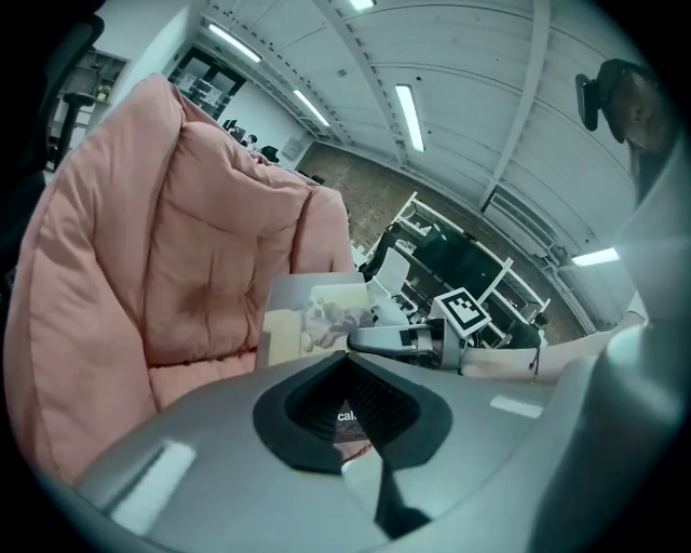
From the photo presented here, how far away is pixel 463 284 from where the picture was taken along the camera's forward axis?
2392 mm

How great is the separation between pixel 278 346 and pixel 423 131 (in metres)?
3.673

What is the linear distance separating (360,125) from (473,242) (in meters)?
3.744

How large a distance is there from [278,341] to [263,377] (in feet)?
0.420

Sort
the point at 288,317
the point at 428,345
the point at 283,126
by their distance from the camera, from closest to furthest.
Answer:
the point at 428,345
the point at 288,317
the point at 283,126

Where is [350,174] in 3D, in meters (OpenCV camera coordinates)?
(0.178, -2.919, 4.340)

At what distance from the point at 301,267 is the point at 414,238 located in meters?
3.115

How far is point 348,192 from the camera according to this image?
4.330m

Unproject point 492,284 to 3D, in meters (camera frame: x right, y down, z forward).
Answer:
(2.444, 0.171, 2.145)

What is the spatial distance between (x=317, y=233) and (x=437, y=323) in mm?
401

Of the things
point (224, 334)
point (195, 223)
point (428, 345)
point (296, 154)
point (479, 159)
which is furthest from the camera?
point (296, 154)

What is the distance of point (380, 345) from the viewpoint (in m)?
0.182

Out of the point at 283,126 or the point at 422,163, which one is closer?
the point at 422,163

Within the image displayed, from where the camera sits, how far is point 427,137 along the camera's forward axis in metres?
2.318

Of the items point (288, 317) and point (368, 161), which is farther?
point (368, 161)

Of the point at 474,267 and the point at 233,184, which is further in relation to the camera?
the point at 474,267

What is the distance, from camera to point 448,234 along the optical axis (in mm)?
2537

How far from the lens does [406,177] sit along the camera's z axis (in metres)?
3.630

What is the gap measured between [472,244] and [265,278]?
10.171ft

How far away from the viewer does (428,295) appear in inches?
108.34

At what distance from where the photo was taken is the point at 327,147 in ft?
15.629

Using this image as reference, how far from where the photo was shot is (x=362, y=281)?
263 mm

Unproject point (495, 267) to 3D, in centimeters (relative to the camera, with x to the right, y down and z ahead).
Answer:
(250.7, -11.5, 215.2)
